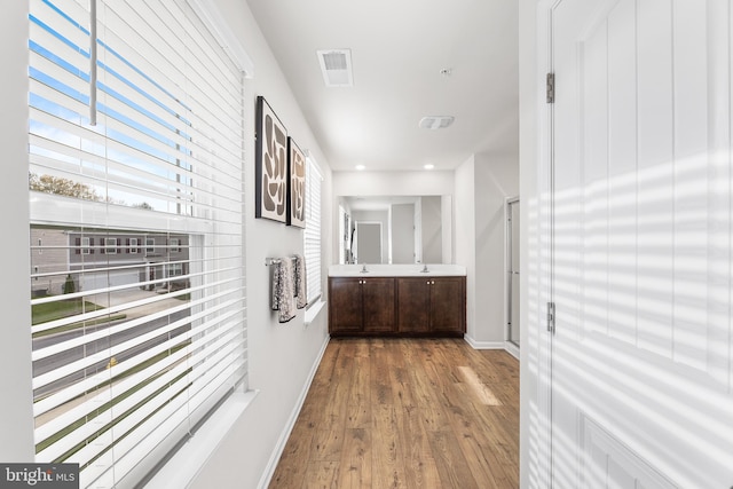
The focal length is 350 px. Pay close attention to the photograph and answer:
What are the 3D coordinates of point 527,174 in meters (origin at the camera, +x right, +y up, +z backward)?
(0.65, 0.28, -1.42)

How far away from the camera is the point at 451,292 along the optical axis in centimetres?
502

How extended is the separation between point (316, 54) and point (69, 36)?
1.61 meters

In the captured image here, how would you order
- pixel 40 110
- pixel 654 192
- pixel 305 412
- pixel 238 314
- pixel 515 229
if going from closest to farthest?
pixel 40 110, pixel 654 192, pixel 238 314, pixel 305 412, pixel 515 229

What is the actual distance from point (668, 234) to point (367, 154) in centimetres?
380

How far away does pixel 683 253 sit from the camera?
0.76 m

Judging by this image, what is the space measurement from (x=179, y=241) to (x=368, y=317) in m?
4.00

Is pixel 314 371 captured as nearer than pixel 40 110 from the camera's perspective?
No

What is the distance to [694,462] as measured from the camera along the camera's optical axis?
73cm

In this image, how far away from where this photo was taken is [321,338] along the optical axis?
14.1 feet

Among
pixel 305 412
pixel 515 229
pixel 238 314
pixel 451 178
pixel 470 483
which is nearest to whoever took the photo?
pixel 238 314

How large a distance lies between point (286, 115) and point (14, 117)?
208cm

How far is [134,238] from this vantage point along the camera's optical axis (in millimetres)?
958

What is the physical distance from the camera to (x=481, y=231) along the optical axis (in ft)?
14.8

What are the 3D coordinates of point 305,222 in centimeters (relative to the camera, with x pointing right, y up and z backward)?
(-53, 19, -308)

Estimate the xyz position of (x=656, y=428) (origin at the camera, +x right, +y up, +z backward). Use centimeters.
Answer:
(67, -42, -81)

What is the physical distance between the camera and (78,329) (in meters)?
0.76

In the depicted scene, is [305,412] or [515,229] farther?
[515,229]

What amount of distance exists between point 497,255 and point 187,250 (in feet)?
13.2

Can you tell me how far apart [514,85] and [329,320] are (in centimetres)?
369

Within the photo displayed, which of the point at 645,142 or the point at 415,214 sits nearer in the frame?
the point at 645,142

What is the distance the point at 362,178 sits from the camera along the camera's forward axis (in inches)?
210

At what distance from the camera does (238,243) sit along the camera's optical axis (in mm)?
1634
